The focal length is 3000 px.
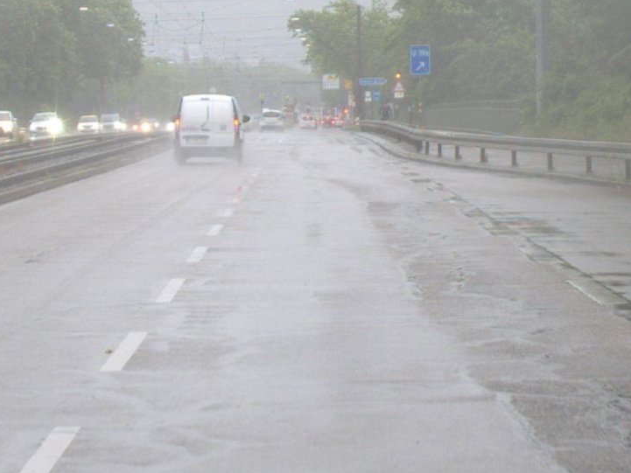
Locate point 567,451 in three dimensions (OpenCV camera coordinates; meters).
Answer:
(1.11, 0.94, 13.18)

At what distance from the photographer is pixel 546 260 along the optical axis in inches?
1137

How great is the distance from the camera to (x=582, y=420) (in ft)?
47.7

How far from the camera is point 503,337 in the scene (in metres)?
19.5

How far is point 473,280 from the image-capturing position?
2590 centimetres

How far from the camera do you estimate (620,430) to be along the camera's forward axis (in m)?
14.0

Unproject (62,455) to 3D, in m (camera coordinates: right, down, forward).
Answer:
(-1.09, 0.94, 12.98)

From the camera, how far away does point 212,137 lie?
7584 cm

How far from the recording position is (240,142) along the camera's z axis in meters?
75.8

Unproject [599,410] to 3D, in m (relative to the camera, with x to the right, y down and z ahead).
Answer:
(1.42, 0.87, 15.02)

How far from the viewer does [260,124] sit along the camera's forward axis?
75920 mm

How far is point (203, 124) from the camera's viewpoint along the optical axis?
2989 inches
